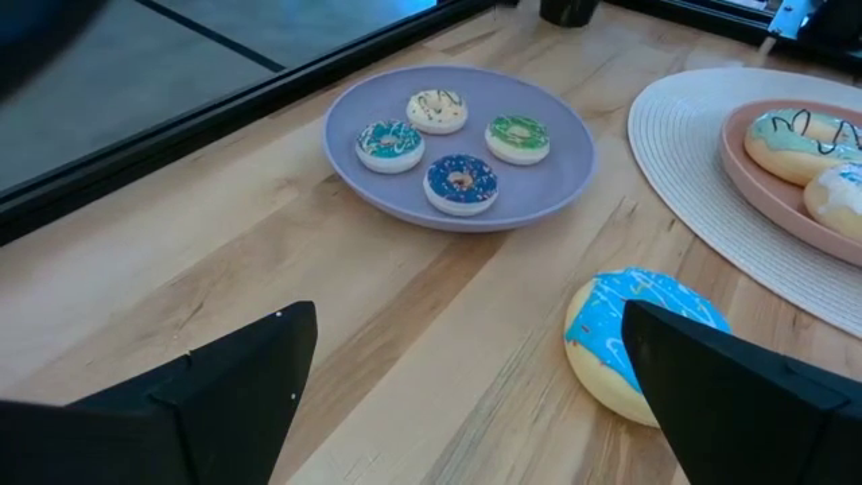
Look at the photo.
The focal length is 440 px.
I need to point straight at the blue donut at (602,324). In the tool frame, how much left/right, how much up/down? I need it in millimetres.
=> Right by 69 millimetres / down by 48 millimetres.
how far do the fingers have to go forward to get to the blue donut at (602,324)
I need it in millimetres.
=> 84 millimetres.
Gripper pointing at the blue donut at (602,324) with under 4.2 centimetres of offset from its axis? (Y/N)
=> N.
